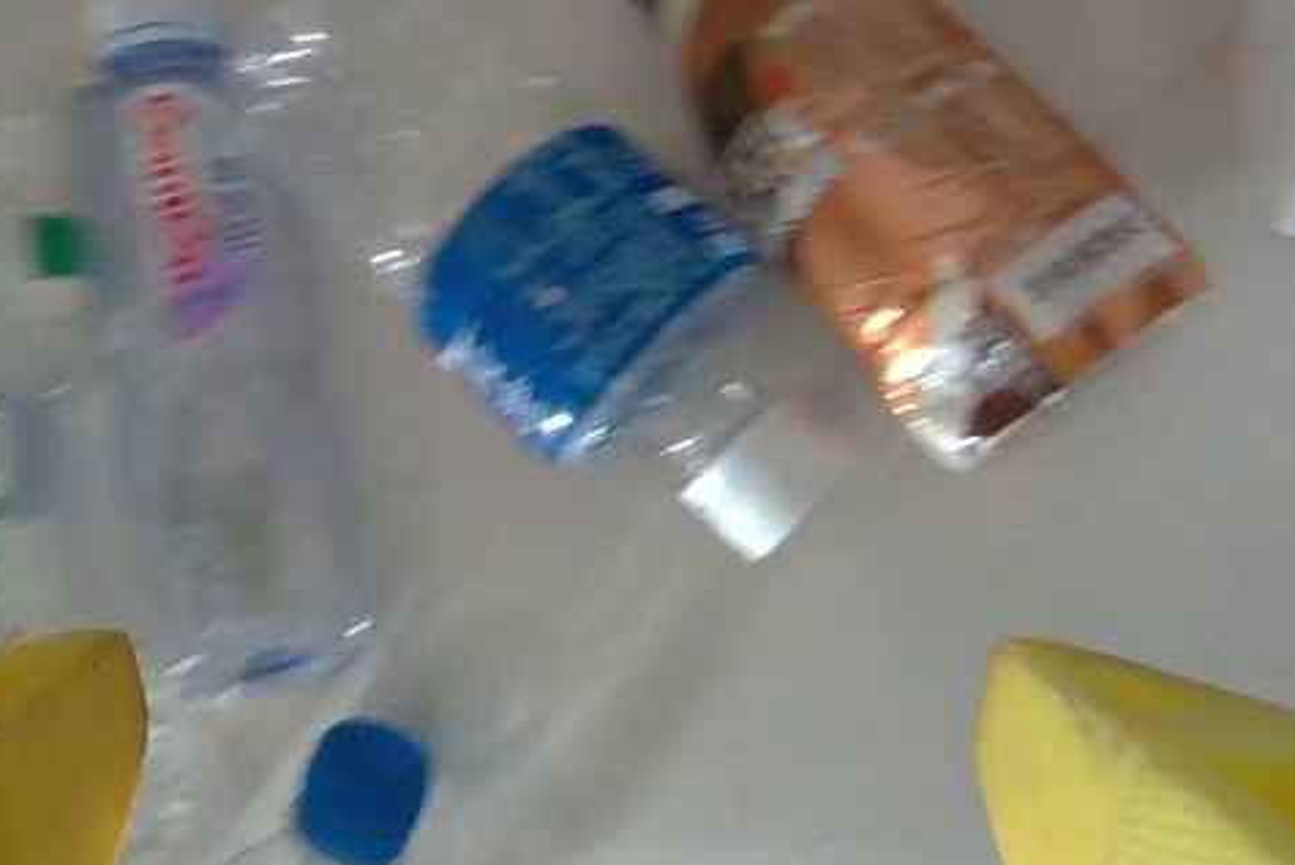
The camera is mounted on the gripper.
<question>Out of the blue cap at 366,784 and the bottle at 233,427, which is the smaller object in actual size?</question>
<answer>the blue cap</answer>
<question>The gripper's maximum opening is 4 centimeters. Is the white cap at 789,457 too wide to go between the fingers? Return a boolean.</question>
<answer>false</answer>
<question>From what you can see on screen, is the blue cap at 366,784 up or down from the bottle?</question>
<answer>down</answer>
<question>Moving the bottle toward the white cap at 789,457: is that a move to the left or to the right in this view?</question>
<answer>right</answer>
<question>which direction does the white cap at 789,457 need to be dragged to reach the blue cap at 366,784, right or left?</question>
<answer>left</answer>
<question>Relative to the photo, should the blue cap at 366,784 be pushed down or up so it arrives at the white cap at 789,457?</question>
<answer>up</answer>
